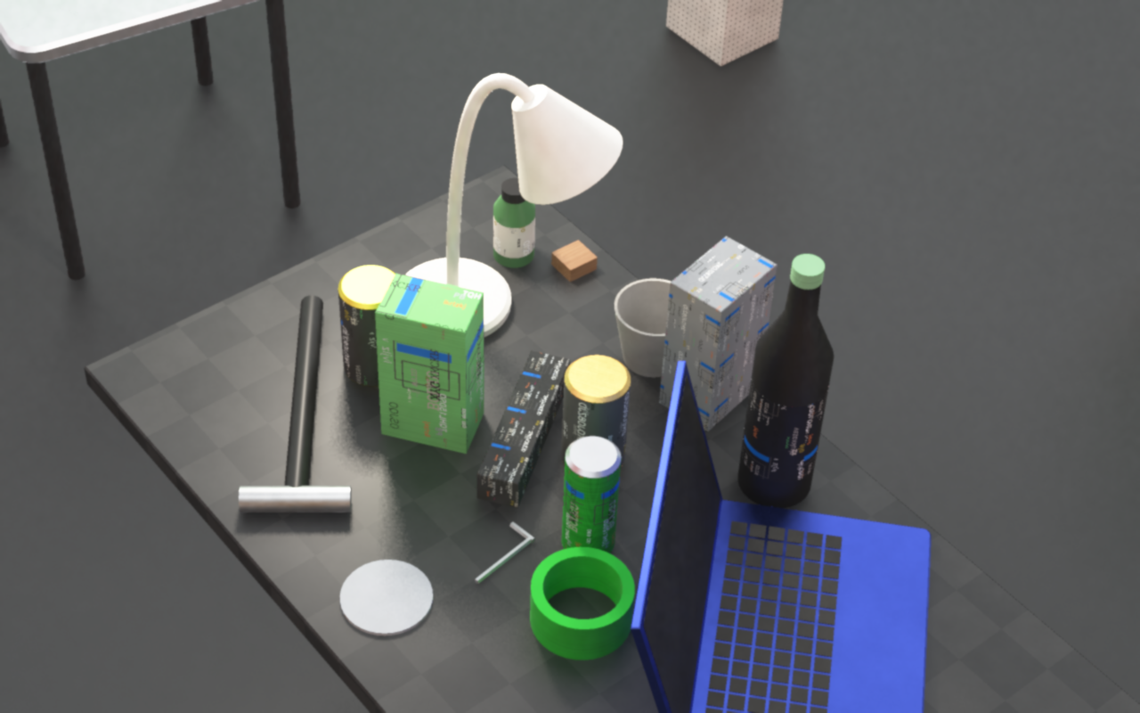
Input: Tell me the distance from the viewpoint to the block at (574, 260). I need it in m. Answer in JSON.
Output: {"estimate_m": 2.24}
Input: I need to know which is nearer the camera, the bottle at (513, 226) or the can at (590, 494). Answer in JSON.
Output: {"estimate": "can"}
Input: What's the depth of the surface at (872, 565) in this frame, in m? Answer in JSON.
Output: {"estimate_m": 1.95}
Input: Tell me whether the surface at (809, 534) is closer to the camera than the surface at (728, 9). Answer in JSON.
Output: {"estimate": true}
Input: Tell me the distance between the camera and the surface at (1136, 426). I need it in m. Answer in JSON.
Output: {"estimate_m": 3.05}
Input: The surface at (915, 601) is how far from the camera, in m? Answer in JSON.
Output: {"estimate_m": 1.92}
Input: please estimate depth for the surface at (857, 594)
I need it in m. Answer in JSON.
Output: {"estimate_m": 1.93}
Input: What's the depth to the surface at (603, 63), in m? Answer in JSON.
Output: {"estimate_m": 3.66}
